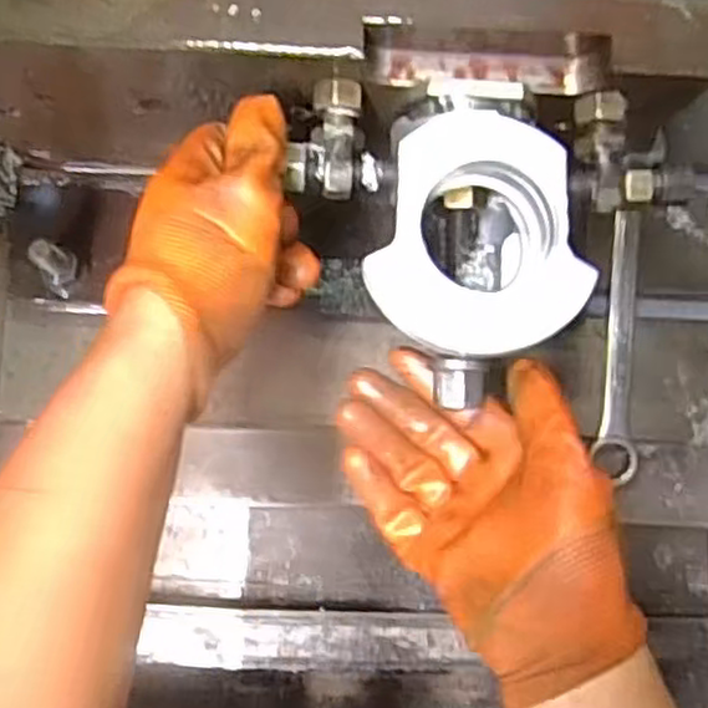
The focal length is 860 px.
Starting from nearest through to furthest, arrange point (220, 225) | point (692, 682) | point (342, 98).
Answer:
point (220, 225)
point (342, 98)
point (692, 682)

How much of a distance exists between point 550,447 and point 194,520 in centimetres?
57.6

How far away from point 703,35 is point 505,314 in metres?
0.170

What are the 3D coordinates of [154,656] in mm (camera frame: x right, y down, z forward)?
(-207, 313, 893)

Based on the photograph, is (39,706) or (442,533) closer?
(39,706)

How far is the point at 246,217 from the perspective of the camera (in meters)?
0.375

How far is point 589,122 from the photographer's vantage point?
17.31 inches

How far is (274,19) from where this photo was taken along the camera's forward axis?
15.73 inches

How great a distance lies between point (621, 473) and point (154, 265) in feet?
1.297

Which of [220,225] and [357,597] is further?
[357,597]

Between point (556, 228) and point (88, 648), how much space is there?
267mm

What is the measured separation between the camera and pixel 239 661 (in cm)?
90.9

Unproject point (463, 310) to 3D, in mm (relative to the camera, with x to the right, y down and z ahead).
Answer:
(50, -20, 402)

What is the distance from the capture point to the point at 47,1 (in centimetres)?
39.2

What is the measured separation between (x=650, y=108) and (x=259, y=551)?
55.9 cm

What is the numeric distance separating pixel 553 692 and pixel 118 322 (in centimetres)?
24.2

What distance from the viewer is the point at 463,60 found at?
0.439m

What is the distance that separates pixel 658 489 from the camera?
717 millimetres

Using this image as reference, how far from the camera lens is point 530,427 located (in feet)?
1.368

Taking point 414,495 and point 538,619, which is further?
point 414,495

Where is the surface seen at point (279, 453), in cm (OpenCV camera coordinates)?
(-6.0, 7.9, 68.6)

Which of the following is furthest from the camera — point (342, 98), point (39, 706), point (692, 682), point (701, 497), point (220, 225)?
point (692, 682)

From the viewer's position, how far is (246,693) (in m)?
1.075
